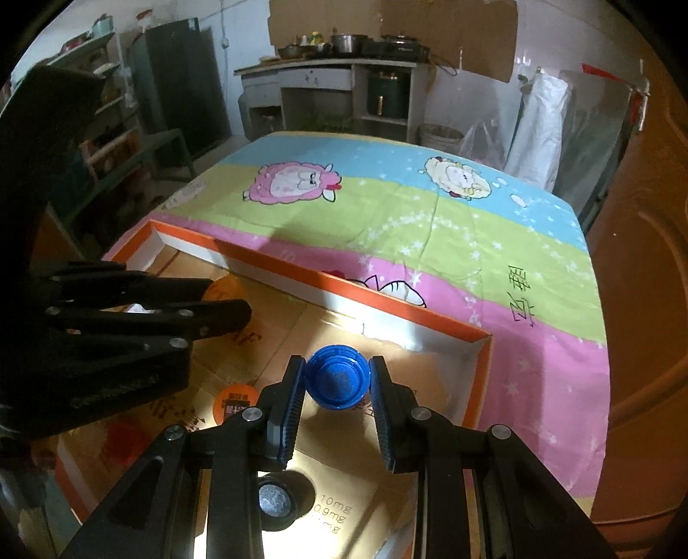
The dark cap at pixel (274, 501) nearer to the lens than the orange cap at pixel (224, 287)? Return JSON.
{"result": true}

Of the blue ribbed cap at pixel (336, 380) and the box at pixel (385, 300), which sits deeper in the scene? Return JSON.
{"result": "box"}

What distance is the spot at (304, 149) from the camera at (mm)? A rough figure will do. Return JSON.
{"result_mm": 349}

